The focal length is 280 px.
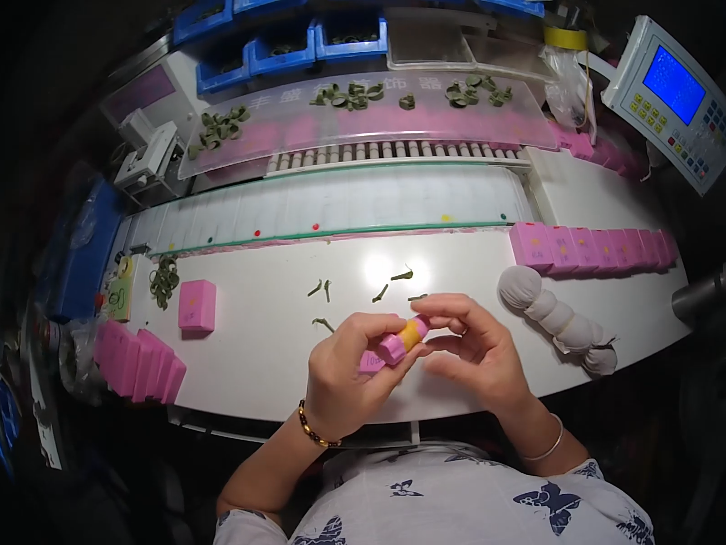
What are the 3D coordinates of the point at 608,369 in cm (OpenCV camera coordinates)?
(34.5, 14.0, 26.2)

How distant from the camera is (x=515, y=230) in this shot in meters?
0.360

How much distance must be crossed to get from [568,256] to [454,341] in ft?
0.789

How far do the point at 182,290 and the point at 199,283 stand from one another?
0.036 m

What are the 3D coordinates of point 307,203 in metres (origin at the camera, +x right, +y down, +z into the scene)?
(-0.088, -0.106, 0.419)

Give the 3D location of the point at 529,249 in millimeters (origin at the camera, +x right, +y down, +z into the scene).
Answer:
(233, -33, 339)

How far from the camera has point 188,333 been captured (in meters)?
0.377

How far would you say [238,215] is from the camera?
427mm

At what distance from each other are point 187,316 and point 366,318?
0.982 ft

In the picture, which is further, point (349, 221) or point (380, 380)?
point (349, 221)

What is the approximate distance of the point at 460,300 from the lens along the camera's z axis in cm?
22.2

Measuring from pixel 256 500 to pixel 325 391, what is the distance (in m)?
0.196

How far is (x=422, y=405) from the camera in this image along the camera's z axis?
324mm

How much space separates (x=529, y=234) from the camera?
13.63 inches

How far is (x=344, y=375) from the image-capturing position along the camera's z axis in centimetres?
19.1

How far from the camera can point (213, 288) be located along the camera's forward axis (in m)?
0.383

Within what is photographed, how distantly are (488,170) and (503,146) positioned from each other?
0.263 feet

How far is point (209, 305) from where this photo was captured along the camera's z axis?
37.0 cm

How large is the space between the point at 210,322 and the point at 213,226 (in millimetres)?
166
